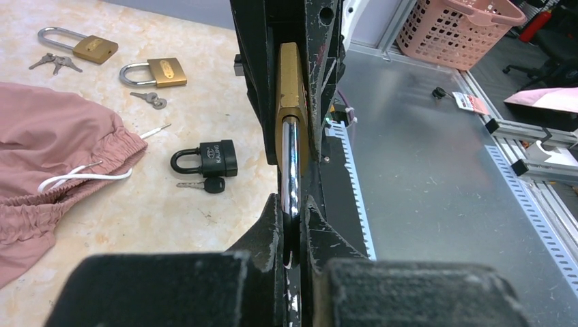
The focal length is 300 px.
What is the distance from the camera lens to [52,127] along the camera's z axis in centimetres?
34.5

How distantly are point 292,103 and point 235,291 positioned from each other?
0.11 metres

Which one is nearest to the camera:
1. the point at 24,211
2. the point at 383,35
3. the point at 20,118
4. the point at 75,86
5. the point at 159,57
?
the point at 24,211

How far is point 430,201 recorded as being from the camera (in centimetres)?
49.8

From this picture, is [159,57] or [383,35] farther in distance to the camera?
[383,35]

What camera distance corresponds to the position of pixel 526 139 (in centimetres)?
69.7

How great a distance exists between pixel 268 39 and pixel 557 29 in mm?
4622

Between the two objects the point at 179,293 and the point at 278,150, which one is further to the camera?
the point at 278,150

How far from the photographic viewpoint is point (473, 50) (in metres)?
0.79

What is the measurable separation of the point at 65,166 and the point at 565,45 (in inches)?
163.07

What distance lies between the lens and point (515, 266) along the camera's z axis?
0.46 metres

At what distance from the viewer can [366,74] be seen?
2.308ft

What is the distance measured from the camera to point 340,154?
20.01 inches

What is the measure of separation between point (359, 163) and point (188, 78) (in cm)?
34.4

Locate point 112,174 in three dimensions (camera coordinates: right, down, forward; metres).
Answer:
(-0.219, 0.013, 0.366)

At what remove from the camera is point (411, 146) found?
0.58 m

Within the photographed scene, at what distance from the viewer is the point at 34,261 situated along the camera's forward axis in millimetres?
299

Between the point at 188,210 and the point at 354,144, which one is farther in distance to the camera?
the point at 354,144

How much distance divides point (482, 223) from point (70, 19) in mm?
833

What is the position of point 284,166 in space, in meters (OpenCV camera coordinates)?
(-0.002, 0.001, 0.130)

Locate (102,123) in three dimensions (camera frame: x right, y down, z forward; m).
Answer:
(-0.233, -0.050, 0.368)

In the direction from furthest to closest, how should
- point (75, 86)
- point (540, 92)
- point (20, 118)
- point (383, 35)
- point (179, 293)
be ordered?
point (540, 92)
point (383, 35)
point (75, 86)
point (20, 118)
point (179, 293)

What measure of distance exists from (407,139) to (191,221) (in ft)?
1.43
